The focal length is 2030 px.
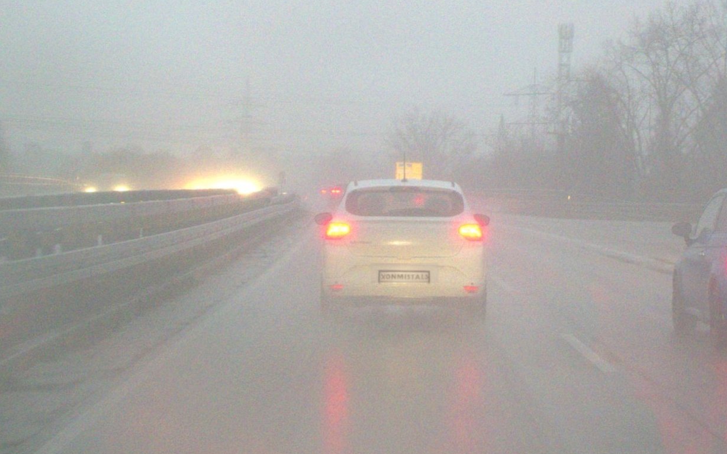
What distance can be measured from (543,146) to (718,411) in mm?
3796

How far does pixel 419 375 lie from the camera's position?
771 inches

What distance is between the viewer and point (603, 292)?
56.1ft

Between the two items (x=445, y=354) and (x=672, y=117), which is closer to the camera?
(x=672, y=117)

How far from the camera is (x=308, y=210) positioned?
19.7m

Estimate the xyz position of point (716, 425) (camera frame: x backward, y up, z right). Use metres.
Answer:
(-16.81, -1.65, 2.93)

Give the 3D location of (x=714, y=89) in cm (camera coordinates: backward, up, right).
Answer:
(-1697, 115, 295)

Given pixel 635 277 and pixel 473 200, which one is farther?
pixel 473 200

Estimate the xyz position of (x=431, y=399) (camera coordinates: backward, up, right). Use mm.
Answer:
(-19605, -1659, 655)

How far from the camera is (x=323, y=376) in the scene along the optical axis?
1960cm

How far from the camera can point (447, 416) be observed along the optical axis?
1953 centimetres

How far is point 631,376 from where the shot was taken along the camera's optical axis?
55.6ft

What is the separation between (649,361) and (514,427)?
2802 mm

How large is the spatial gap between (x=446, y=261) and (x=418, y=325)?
68 cm

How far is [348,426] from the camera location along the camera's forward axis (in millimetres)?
19667

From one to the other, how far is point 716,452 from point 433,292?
3.72 meters

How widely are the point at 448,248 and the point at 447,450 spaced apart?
1.92 m

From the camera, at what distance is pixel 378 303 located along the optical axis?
1969cm

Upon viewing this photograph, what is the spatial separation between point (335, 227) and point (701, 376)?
439 centimetres

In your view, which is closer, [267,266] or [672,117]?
[672,117]

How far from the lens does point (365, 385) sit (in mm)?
19667
